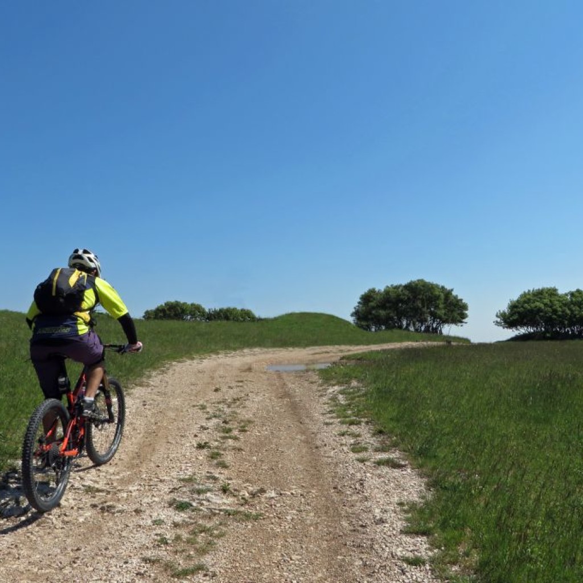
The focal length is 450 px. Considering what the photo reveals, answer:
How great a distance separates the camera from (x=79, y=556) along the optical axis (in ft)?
15.3

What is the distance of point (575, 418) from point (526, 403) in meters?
1.35

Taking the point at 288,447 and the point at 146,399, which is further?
the point at 146,399

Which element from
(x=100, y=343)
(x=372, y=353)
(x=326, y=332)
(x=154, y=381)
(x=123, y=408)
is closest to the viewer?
(x=100, y=343)

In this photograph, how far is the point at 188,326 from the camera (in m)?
41.0

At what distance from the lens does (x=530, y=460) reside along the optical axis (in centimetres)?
848

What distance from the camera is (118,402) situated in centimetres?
862

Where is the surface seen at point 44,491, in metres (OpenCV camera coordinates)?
(-3.32, 2.69, 6.08)

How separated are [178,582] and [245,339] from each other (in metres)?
31.0

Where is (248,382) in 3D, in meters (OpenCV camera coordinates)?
(-1.59, 3.35, 16.69)

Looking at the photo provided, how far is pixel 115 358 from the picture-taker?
1841cm

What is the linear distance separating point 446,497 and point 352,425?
441 cm

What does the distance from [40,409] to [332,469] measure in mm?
4646

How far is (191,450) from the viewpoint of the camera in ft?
27.8

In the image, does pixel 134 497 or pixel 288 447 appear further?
pixel 288 447

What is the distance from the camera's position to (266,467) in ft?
25.4

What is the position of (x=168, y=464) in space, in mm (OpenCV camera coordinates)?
(-2078, 2923, 7629)

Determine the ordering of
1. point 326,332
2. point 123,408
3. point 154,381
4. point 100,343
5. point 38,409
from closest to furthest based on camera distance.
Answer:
point 38,409, point 100,343, point 123,408, point 154,381, point 326,332

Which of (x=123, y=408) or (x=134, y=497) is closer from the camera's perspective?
(x=134, y=497)

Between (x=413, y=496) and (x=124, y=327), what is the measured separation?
4.99 m

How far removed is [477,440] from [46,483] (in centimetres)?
796

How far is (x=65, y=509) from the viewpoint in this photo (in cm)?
575

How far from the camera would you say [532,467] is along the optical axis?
318 inches
